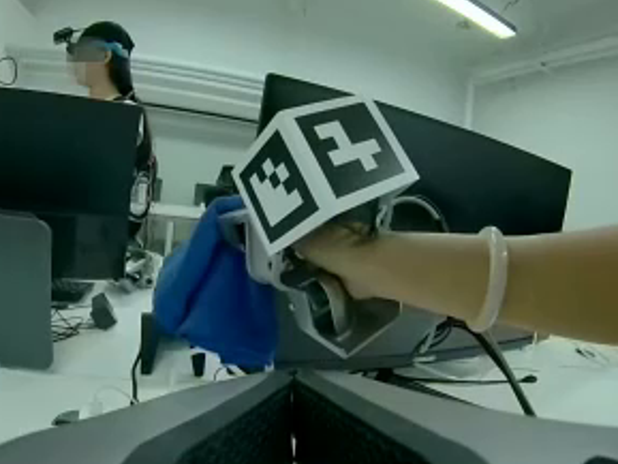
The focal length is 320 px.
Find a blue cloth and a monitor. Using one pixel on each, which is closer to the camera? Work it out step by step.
Blue cloth: at (210, 304), depth ≈ 28.2 cm
Monitor: at (52, 155), depth ≈ 53.0 cm
Comparison: 28.2 < 53.0
Closer to the camera: blue cloth
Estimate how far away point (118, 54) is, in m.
0.965
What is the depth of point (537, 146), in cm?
288.3
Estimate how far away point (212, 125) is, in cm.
341.3
